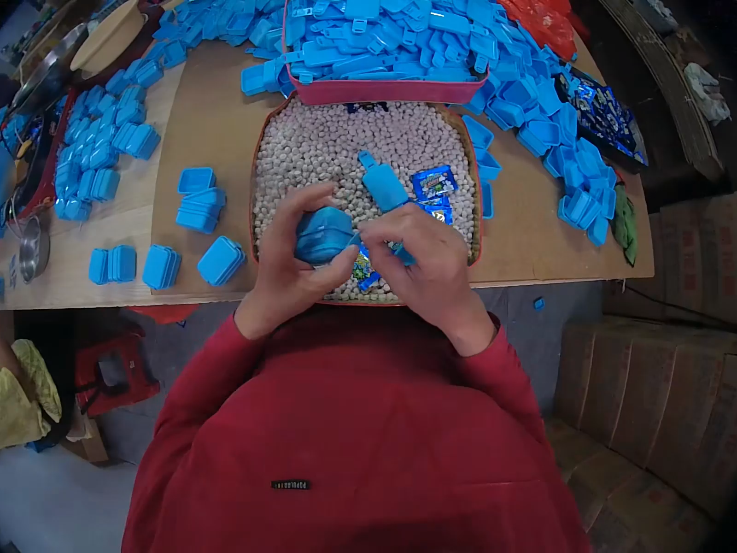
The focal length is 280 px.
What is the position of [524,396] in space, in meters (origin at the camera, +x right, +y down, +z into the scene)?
(0.188, 0.140, 0.279)

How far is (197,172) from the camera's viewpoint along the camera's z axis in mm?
346

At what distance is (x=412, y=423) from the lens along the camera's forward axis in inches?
7.94

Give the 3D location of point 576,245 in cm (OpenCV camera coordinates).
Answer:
(37.7, -5.9, 41.1)

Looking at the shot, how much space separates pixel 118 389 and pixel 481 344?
6.317 ft

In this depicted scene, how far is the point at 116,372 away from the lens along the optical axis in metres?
1.104

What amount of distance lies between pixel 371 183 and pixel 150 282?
0.331 m

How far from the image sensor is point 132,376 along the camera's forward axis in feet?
3.480

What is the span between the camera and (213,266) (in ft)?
1.053

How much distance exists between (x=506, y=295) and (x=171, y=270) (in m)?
1.243

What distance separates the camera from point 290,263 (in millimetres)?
226

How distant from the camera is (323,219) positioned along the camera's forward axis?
9.35 inches

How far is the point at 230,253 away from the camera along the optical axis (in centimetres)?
32.0

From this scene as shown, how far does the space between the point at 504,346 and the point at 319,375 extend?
0.198 metres

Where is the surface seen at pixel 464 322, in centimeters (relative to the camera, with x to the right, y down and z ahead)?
(8.5, 4.0, 23.9)

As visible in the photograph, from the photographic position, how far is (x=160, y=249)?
31.7 centimetres
